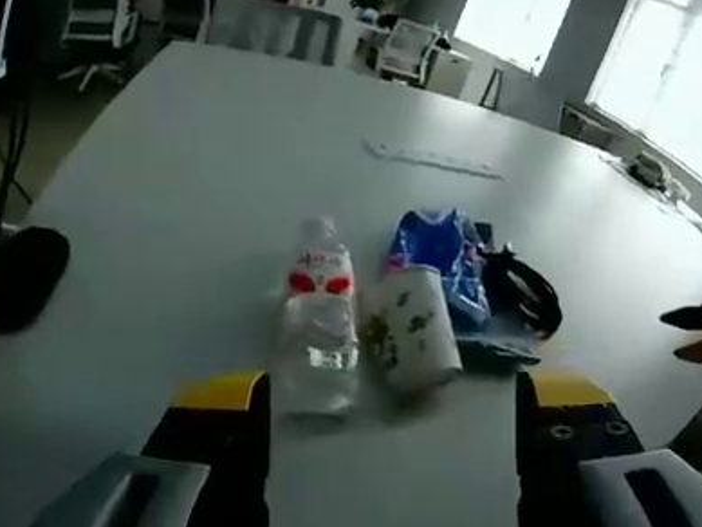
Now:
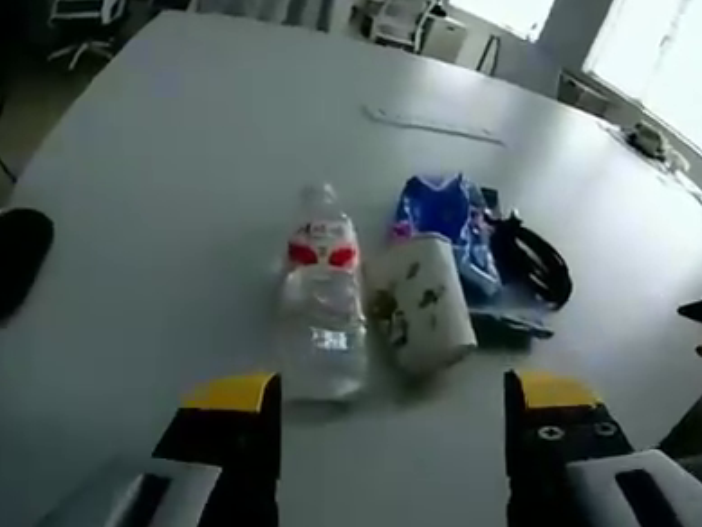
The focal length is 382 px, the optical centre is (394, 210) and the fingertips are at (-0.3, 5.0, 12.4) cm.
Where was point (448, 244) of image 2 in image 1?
[437, 275]
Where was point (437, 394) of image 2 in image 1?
[430, 411]
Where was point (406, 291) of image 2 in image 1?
[397, 317]
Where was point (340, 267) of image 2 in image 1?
[337, 295]
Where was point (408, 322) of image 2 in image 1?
[398, 346]
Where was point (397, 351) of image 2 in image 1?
[388, 372]
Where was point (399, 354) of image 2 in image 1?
[389, 375]
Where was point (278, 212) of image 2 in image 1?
[280, 240]
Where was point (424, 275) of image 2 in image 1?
[414, 303]
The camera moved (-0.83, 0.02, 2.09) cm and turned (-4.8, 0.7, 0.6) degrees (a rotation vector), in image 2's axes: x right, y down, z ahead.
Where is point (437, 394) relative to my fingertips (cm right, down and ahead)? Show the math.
Match in image 1: (430, 411)
Lens distortion: too large to triangulate
Estimated depth ≈ 24.0 cm
Right of the camera ≈ 3.0 cm
Down from the camera ≈ 12.7 cm
Offset = (right, down, depth) − fingertips = (3.0, 12.7, 24.0) − (-0.3, 5.0, 12.4) = (3.3, 7.7, 11.6) cm
Between the fingers? no
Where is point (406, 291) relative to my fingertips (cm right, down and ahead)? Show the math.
Match in image 1: (397, 317)
Lens distortion: small
Corrected for the turn = (397, 317) rotated by (4.8, -0.7, -0.6) degrees = (393, 283)
Parallax in x = 393 − 406 = -13 px
Pixels from centre = 393 − 394 = -1 px
Depth = (focal length × move right − pixels from centre × move ahead) ÷ parallax = (382 × (-0.83) − (-1) × 2.09) ÷ (-13) = (-317.06 − (-2.09)) ÷ (-13) = -314.97 ÷ (-13) = 24.2 cm
Right of the camera = (x − centre x) × depth ÷ focal length = (406 − 394) × 24.2 ÷ 382 = 0.8 cm
Down from the camera = (y − centre y) × depth ÷ focal length = (291 − 210) × 24.2 ÷ 382 = 5.1 cm
Offset = (right, down, depth) − fingertips = (0.8, 5.1, 24.2) − (-0.3, 5.0, 12.4) = (1.1, 0.1, 11.8) cm
Between the fingers? no
